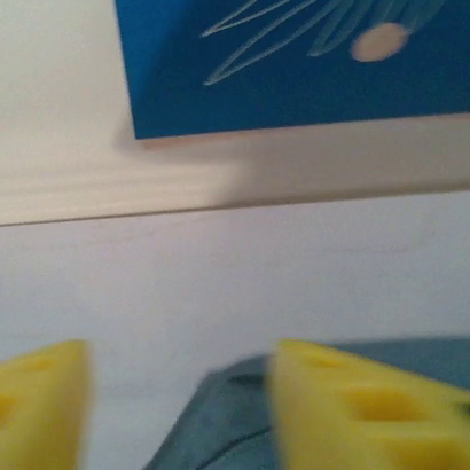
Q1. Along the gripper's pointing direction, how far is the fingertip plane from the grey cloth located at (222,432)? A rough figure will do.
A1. Approx. 18 cm.

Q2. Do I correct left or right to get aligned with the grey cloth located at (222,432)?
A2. Right.

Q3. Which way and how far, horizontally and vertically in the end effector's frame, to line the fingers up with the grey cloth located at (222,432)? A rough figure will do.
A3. Right 4 cm / down 27 cm.

